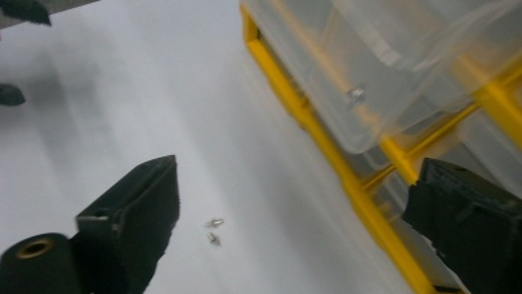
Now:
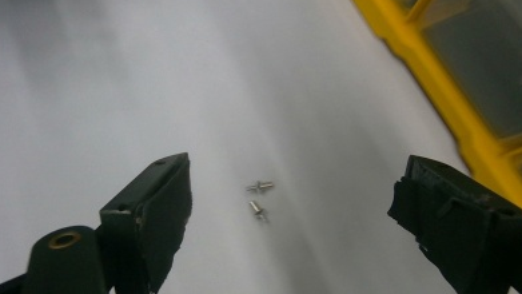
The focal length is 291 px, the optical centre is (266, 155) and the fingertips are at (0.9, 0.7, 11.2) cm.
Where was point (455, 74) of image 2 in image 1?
[332, 140]
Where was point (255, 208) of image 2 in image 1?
[211, 237]
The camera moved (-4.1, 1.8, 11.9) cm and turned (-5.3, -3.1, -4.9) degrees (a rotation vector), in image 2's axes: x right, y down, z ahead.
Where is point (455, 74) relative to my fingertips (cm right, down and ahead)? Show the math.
Same point in image 1: (332, 140)
Lens distortion: small
With the camera's turn undone = (332, 140) rotated by (5.3, 3.1, 4.9) degrees = (352, 119)
Disparity in x = 352 − 455 = -103 px
Pixels from centre = 352 − 266 = 86 px
Depth = (focal length × move right − pixels from centre × move ahead) ÷ disparity = (291 × (-4.1) − 86 × 11.9) ÷ (-103) = (-1193.1 − 1023.4) ÷ (-103) = -2216.5 ÷ (-103) = 21.5 cm
Right of the camera ≈ 14.1 cm
Down from the camera ≈ -6.1 cm
From the fingertips = (right, down, depth) − fingertips = (14.1, -6.1, 21.5) − (0.9, 0.7, 11.2) = (13.2, -6.8, 10.3) cm
Would the fingertips close on that exact spot? no
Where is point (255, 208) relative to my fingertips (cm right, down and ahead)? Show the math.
Same point in image 1: (211, 237)
Lens distortion: small
With the camera's turn undone = (211, 237) rotated by (5.3, 3.1, 4.9) degrees = (223, 204)
Disparity in x = 223 − 255 = -32 px
Pixels from centre = 223 − 266 = -43 px
Depth = (focal length × move right − pixels from centre × move ahead) ÷ disparity = (291 × (-4.1) − (-43) × 11.9) ÷ (-32) = (-1193.1 − (-511.7)) ÷ (-32) = -681.4 ÷ (-32) = 21.3 cm
Right of the camera = (x − centre x) × depth ÷ focal length = (255 − 266) × 21.3 ÷ 291 = -0.8 cm
Down from the camera = (y − centre y) × depth ÷ focal length = (208 − 155) × 21.3 ÷ 291 = 3.9 cm
From the fingertips = (right, down, depth) − fingertips = (-0.8, 3.9, 21.3) − (0.9, 0.7, 11.2) = (-1.7, 3.2, 10.1) cm
Would the fingertips close on that exact spot? no
